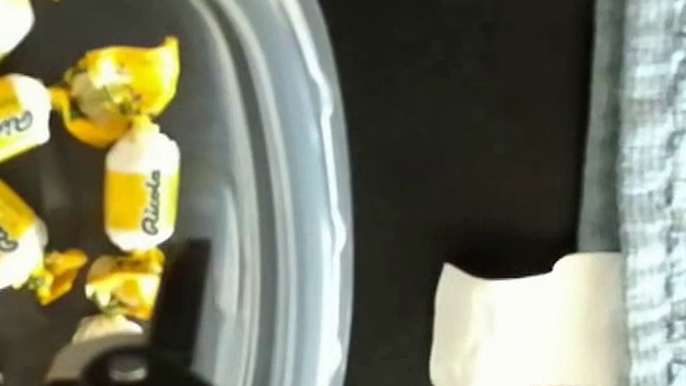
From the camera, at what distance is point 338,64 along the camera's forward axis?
0.648ft

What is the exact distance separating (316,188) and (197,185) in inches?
0.98

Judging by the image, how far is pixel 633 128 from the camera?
19.9 centimetres

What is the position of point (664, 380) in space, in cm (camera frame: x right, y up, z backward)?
(7.2, -4.2, -22.0)

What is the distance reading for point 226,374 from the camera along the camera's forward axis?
21.3cm

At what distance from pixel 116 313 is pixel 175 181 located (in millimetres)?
33

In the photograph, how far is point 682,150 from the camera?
202 mm

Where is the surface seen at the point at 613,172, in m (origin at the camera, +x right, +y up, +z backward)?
(0.057, 0.004, -0.207)

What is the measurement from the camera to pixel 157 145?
188mm

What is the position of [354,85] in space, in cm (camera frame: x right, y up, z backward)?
(0.2, 2.2, -19.9)

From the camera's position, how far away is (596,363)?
22.2 centimetres

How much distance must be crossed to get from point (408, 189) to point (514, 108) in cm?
2.8

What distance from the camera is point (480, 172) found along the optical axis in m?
0.208

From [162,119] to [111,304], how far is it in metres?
0.042

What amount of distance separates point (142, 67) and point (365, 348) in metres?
0.084

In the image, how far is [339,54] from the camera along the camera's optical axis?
0.646 ft

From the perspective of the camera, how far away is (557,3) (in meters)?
0.196

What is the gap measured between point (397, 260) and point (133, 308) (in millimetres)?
59
